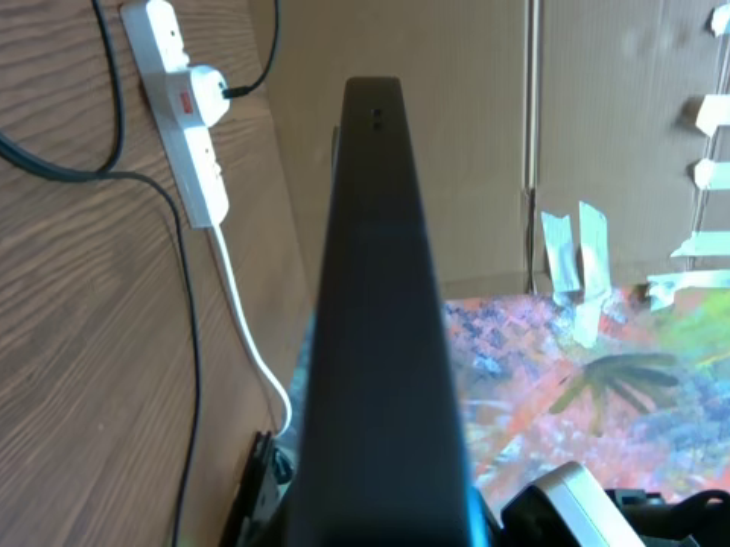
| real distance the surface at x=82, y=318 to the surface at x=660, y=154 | 91.1 cm. |
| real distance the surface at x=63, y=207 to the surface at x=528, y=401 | 103.8 cm. |
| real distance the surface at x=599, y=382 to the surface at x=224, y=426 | 88.1 cm. |
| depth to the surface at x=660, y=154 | 85.1 cm. |
